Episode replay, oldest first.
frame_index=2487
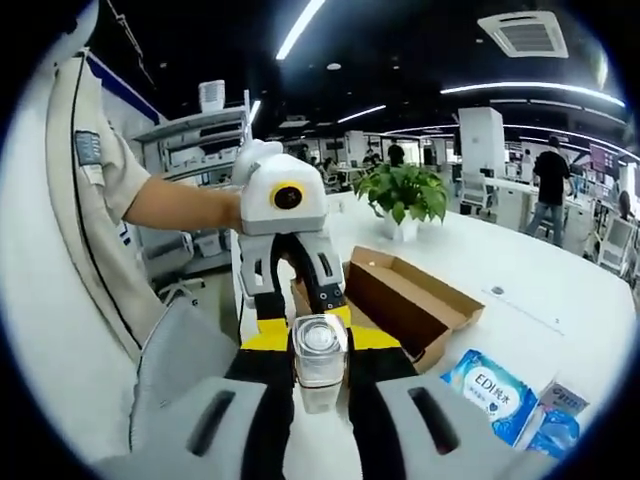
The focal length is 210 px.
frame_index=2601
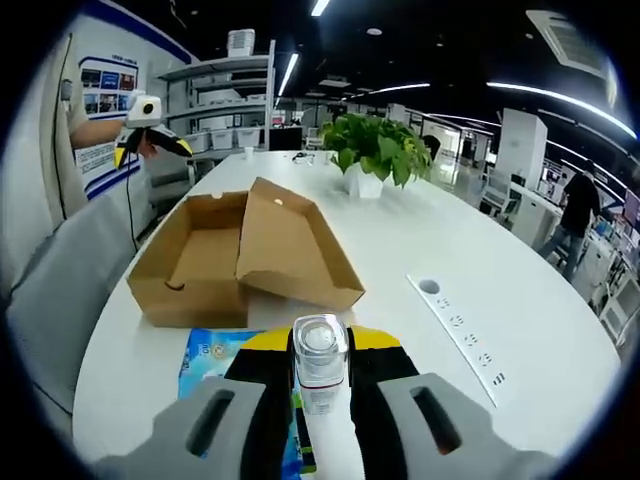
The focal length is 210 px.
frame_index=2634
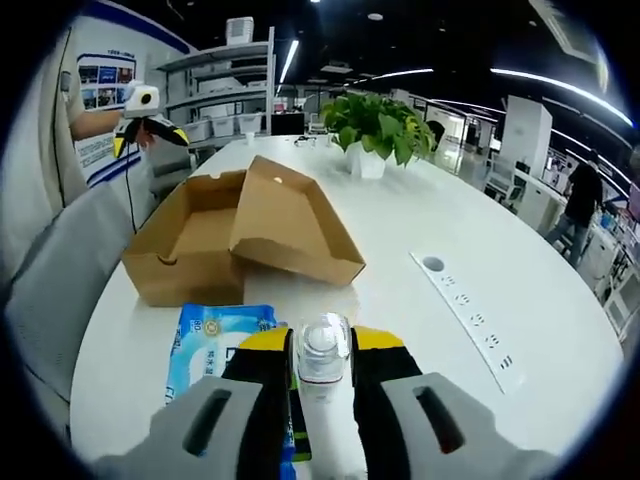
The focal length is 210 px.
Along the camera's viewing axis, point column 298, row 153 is 0.97m out.
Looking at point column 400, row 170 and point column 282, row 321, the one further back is point column 400, row 170.
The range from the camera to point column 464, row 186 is 0.74m.
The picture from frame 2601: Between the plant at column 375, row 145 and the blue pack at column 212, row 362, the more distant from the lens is the plant.
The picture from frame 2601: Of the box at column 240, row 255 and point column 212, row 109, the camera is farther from point column 212, row 109.
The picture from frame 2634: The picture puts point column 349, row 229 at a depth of 0.41m.
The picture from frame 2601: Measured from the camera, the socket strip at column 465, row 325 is 0.25m away.
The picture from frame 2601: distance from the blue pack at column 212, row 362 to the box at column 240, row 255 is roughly 0.13m
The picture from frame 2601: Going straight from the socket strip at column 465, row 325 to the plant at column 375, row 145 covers 0.52m.
